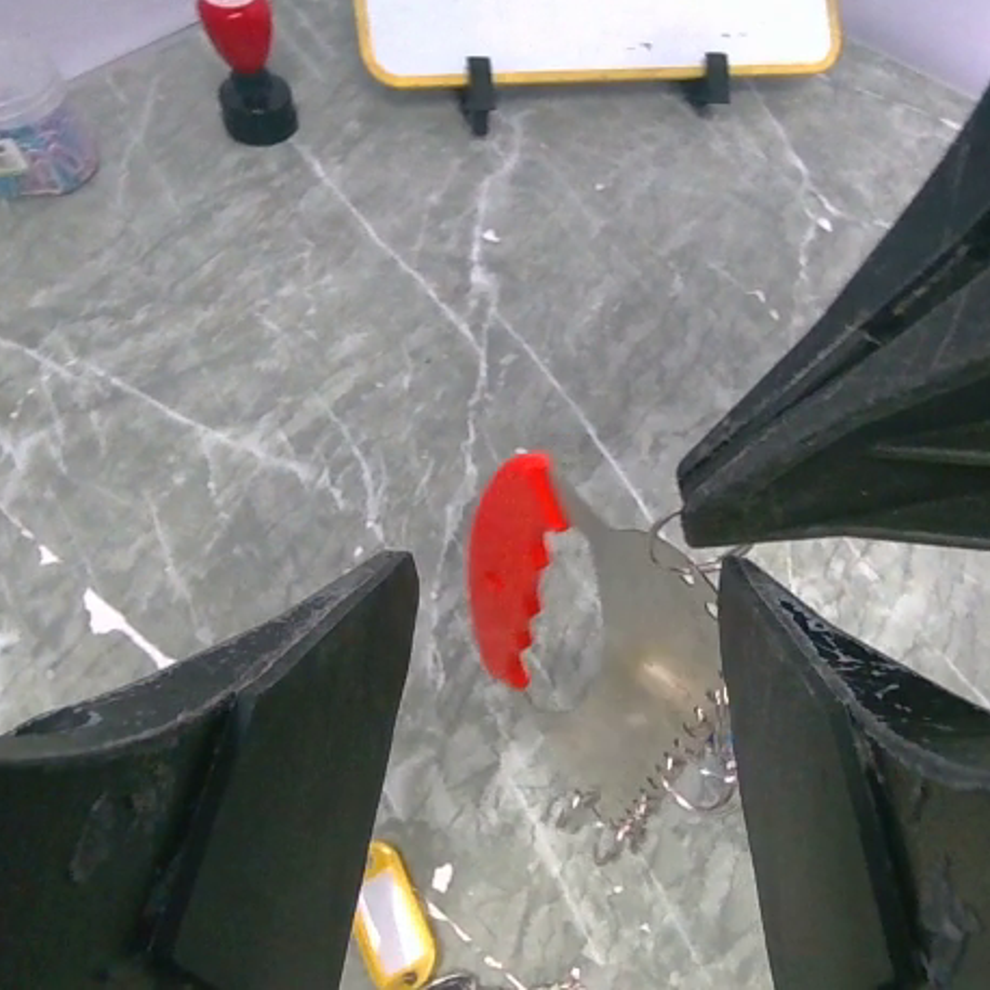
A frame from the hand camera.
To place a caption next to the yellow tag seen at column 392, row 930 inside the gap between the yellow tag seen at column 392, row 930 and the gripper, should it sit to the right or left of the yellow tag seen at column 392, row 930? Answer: right
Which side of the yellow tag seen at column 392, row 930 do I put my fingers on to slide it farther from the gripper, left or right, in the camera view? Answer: right
